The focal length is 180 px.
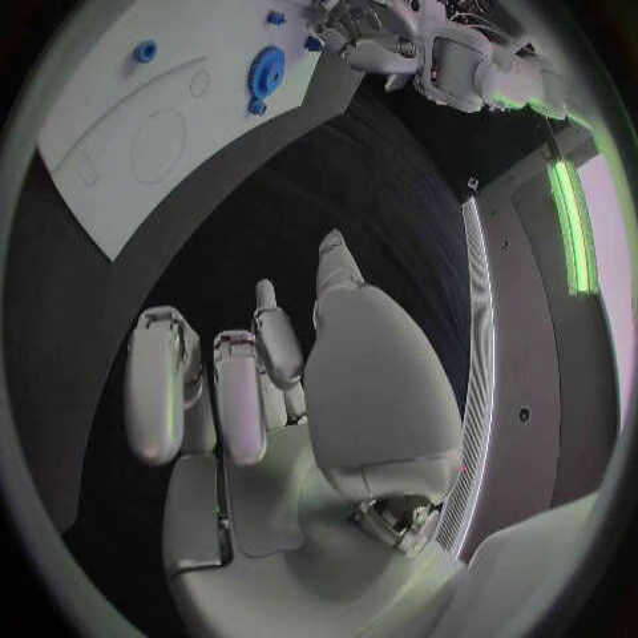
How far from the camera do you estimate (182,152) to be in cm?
13.0

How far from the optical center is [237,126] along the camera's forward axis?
17.8 cm

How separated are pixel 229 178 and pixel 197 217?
0.252 feet

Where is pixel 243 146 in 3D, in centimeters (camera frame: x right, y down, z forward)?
(-11.3, -22.3, 22.6)

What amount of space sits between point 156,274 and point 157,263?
1.7 centimetres

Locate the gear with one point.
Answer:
(267, 68)

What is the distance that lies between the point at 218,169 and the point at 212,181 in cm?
1.8

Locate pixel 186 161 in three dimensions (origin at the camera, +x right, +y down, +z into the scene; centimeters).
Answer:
(-14.6, -14.5, 14.4)

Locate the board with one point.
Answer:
[120,148]

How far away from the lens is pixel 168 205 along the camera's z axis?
15.9cm

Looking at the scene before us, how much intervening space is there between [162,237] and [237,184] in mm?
169

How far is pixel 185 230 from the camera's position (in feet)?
0.73

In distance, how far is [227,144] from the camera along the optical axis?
0.617 feet

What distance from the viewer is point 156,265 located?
0.19 m

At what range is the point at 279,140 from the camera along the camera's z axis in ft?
1.02

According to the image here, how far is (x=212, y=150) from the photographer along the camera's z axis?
0.17m
